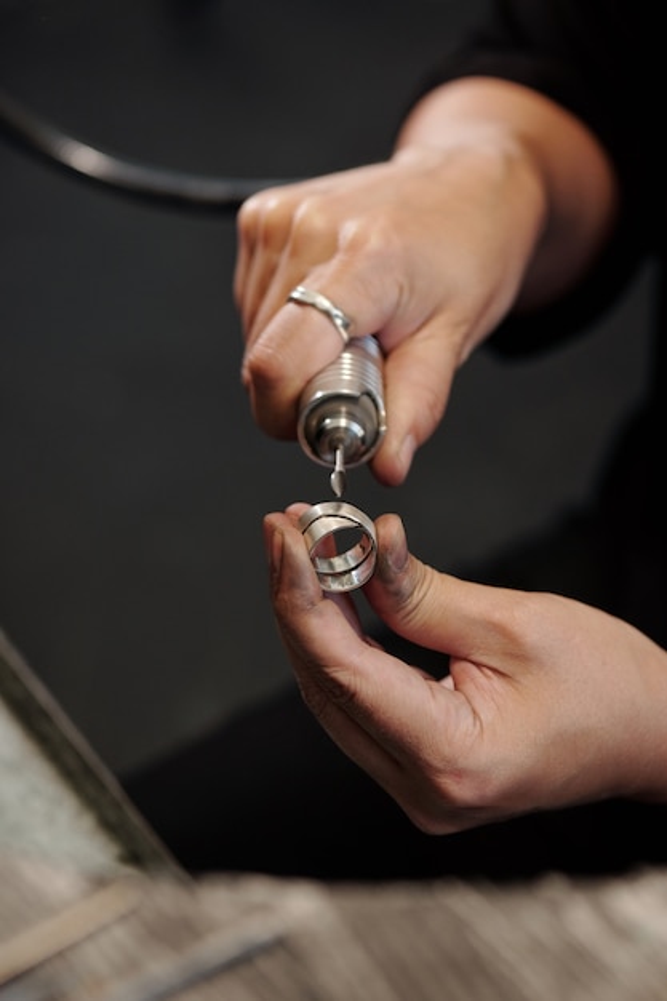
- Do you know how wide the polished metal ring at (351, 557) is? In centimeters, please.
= 1.8
